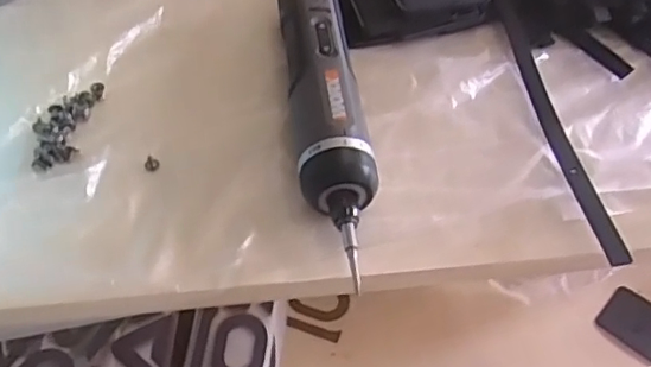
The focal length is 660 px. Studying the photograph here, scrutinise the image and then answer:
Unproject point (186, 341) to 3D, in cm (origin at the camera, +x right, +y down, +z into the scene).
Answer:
(-13.2, 15.0, 61.9)

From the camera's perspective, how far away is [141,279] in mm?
294

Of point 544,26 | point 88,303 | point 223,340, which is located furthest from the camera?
point 223,340

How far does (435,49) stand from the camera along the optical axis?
401mm

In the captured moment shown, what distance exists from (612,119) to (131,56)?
0.274 m

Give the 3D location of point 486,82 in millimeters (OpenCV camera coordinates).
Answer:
(92, -57, 381)

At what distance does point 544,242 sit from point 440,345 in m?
0.378

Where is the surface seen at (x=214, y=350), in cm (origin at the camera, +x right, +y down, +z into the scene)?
(-10.5, 15.7, 61.4)

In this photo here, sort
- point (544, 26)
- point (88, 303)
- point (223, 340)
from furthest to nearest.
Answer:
point (223, 340), point (544, 26), point (88, 303)

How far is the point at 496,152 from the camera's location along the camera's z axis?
0.354 meters

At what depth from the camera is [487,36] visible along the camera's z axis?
412 mm

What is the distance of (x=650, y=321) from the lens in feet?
2.296

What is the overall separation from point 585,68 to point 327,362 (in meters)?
0.386

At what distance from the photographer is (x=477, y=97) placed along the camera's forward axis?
14.68 inches

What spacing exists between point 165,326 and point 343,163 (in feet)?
1.281

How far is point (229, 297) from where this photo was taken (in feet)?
0.975

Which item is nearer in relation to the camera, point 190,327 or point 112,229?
point 112,229

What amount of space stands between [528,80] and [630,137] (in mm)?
63

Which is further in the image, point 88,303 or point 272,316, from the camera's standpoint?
point 272,316

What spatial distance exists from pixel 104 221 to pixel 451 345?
453 mm

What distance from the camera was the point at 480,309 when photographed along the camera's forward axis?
689 mm

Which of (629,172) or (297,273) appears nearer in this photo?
(297,273)

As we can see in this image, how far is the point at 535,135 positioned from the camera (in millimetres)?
359
